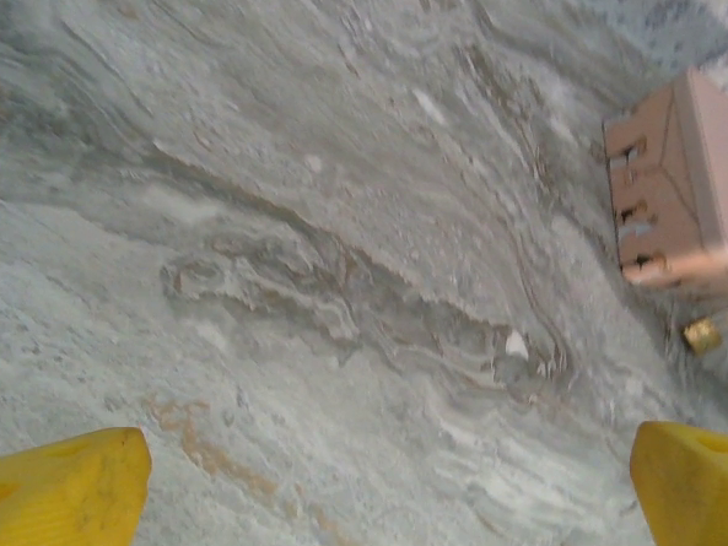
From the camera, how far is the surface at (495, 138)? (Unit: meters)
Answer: Approximately 0.375 meters.
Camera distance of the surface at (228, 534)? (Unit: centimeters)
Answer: Roughly 20.7 centimeters.
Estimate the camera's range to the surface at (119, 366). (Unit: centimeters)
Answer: The depth is 20.5 centimeters.
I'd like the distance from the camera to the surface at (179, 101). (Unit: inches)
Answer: I'd say 9.9 inches.
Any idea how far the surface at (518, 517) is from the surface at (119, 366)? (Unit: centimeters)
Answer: That's roughly 23.8 centimeters.
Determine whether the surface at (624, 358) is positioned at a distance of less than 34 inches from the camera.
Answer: yep
